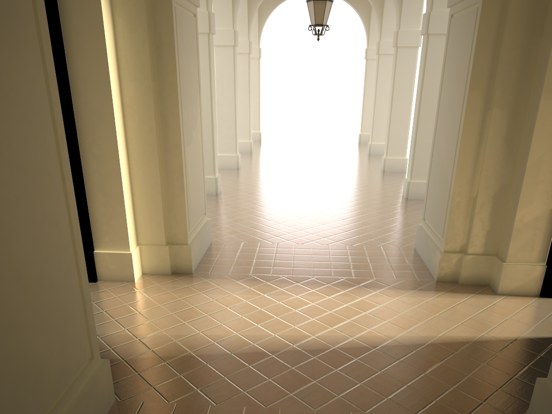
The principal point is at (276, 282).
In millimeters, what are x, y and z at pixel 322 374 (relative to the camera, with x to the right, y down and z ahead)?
(448, 884, 4534)

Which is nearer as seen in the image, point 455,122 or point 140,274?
point 455,122

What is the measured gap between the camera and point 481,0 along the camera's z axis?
5423 millimetres

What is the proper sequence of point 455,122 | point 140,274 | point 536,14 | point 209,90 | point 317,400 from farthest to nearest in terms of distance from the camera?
point 209,90
point 140,274
point 455,122
point 536,14
point 317,400

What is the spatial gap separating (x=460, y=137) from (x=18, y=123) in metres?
5.14

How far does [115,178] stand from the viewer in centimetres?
606

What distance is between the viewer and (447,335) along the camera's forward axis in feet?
17.3

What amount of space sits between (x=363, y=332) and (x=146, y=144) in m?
3.68

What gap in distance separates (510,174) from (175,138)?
4.35 meters

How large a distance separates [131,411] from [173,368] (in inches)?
27.1

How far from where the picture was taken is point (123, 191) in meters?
6.14

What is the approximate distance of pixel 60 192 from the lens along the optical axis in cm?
318

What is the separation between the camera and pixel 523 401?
4176mm

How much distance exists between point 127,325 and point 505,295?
4.85 metres

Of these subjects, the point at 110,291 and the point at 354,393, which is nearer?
the point at 354,393

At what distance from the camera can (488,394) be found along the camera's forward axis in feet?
14.0

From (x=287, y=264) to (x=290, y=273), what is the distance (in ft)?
1.25

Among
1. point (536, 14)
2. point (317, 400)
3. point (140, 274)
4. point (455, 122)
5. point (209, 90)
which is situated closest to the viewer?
point (317, 400)

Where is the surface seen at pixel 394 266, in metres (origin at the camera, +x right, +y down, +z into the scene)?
(1.82, -0.24, 7.23)

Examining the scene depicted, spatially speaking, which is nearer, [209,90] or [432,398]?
[432,398]

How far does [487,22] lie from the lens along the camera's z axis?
18.0 feet

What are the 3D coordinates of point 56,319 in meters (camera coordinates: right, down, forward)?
(-1.48, 0.25, 3.19)

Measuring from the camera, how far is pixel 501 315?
18.8 ft
